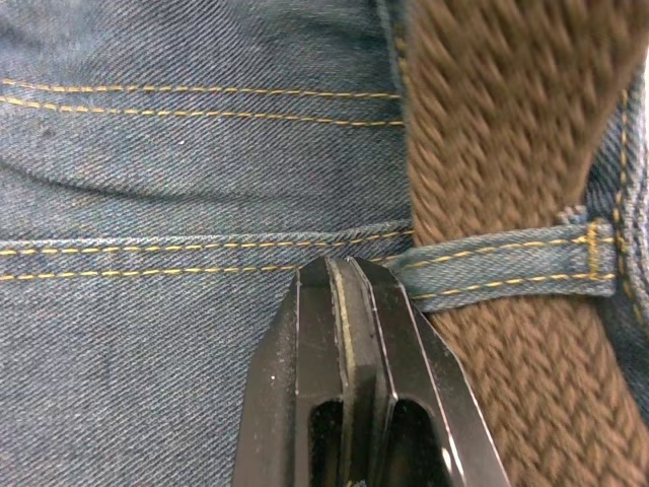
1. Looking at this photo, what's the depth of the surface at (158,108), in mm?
95 mm.
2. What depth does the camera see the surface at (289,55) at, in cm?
10.1 cm.
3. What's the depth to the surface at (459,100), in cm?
7.3 cm.
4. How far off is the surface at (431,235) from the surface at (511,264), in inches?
0.7 in.
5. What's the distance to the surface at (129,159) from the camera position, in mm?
93 mm.
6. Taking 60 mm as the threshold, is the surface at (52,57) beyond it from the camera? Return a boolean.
True
